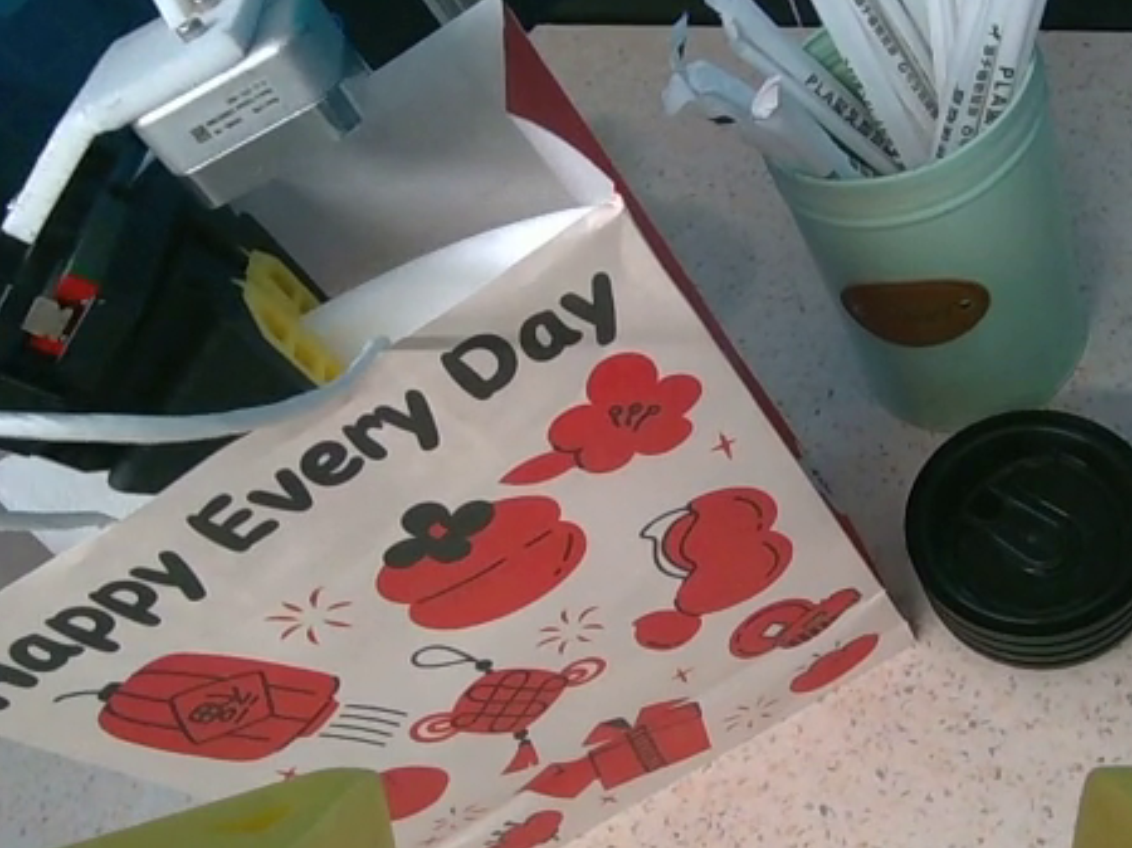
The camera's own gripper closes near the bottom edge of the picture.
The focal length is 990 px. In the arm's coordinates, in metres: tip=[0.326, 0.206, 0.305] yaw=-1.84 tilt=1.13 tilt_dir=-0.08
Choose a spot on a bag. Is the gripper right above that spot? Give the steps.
Bag: pixel (486, 567)
Where the gripper would land: below the image
Offset right in the image ≈ -0.116 m
Offset up in the image ≈ 0.108 m
Image right, in the arm's axes = (cos(yaw), sin(yaw)) = (cos(-1.84), sin(-1.84)) = (-0.266, -0.964)
Image up, in the arm's axes = (-sin(yaw), cos(yaw)) = (0.964, -0.266)
Move = offset right × image right + offset up × image up = -0.116 × (-0.266, -0.964) + 0.108 × (0.964, -0.266) = (0.135, 0.083) m
New position = tip + move = (0.326, 0.206) + (0.135, 0.083) = (0.461, 0.289) m
Distance to move = √(0.135² + 0.083²) = 0.158 m
Lined up (within 0.02 m)? 0.158 ≥ 0.02, so no
